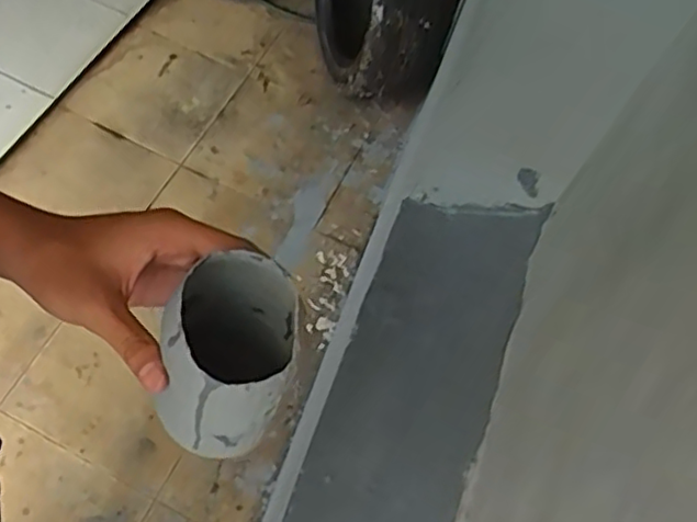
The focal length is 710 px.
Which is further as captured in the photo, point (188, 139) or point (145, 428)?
point (188, 139)

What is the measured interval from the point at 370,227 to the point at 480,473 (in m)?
1.12

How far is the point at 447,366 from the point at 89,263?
1.632 feet

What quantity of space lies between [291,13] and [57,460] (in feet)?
4.53

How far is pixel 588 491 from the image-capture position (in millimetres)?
491

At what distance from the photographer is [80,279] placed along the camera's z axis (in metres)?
0.37

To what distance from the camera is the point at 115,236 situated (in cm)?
37.6

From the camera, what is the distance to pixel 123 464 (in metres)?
1.37

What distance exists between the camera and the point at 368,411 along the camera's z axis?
2.475 ft

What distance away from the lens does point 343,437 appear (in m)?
0.74

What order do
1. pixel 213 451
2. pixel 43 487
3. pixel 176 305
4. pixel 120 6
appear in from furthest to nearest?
pixel 120 6 > pixel 43 487 > pixel 213 451 > pixel 176 305

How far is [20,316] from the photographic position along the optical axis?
1.47m

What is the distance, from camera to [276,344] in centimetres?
41.8

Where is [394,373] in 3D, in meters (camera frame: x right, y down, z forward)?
(0.047, 0.122, 0.787)

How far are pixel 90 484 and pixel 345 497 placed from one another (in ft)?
2.74

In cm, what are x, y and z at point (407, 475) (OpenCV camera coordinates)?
(5.6, 21.3, 72.2)

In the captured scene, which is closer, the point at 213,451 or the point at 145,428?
the point at 213,451

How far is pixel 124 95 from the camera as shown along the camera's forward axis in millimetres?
1805

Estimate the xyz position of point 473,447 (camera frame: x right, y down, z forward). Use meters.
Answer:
(0.121, 0.186, 0.734)

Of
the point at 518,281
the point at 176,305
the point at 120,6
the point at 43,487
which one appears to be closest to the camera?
the point at 176,305

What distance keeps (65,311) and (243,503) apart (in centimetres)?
112.8

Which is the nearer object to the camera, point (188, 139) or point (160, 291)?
point (160, 291)

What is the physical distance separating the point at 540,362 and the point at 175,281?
1.280 ft
